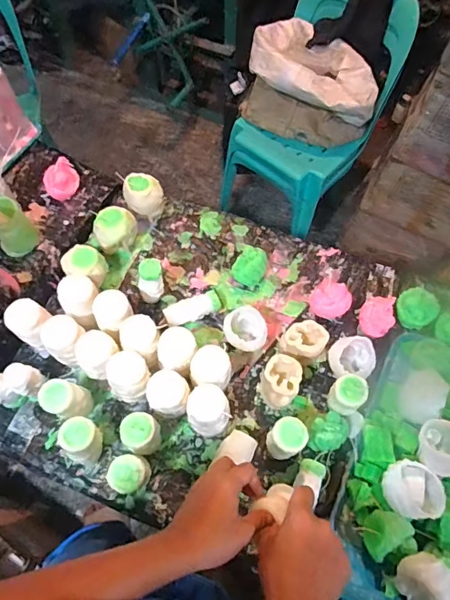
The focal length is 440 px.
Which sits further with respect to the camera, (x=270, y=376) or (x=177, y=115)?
(x=177, y=115)

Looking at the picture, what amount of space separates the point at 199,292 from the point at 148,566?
499 mm

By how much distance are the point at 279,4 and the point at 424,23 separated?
2.006 feet

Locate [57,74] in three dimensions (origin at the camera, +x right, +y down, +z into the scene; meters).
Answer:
(-0.763, -1.023, 1.991)

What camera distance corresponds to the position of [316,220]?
69.07 inches

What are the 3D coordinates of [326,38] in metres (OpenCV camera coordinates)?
(0.289, -0.745, 1.250)

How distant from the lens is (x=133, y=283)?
2.727ft

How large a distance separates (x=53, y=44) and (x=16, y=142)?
4.878 feet

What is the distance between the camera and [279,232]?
892 millimetres

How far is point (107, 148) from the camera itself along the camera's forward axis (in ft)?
6.068

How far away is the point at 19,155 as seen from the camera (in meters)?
0.964

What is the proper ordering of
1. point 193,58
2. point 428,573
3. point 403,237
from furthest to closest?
point 193,58 > point 403,237 > point 428,573

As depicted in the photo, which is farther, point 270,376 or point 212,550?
point 270,376

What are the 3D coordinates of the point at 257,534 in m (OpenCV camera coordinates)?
(0.038, 0.275, 0.514)

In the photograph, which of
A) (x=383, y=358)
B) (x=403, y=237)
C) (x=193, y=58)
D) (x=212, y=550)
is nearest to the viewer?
(x=212, y=550)

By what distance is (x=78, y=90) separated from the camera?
1990 mm

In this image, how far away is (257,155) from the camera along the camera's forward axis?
4.503ft

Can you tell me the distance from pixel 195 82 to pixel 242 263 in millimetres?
1277

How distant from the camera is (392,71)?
121.4cm

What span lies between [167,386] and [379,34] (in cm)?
113.4

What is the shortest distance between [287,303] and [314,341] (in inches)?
4.71

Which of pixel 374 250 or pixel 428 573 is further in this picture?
pixel 374 250

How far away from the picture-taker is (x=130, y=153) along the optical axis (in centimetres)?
186.1
